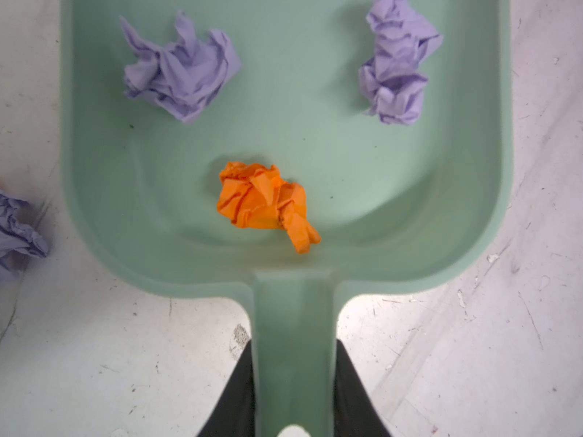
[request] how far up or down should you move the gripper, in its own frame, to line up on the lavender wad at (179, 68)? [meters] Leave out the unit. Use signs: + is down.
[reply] -0.092
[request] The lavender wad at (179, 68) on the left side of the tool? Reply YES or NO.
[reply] YES
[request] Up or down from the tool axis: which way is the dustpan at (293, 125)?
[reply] up
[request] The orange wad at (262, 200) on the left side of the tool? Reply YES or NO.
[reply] YES
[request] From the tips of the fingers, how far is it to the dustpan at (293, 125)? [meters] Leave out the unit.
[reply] 0.088
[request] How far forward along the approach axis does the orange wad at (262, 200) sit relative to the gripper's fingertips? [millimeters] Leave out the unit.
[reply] 29
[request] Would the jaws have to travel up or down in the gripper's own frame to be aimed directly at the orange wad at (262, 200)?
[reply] up
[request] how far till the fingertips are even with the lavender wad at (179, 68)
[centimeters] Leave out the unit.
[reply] 4.6
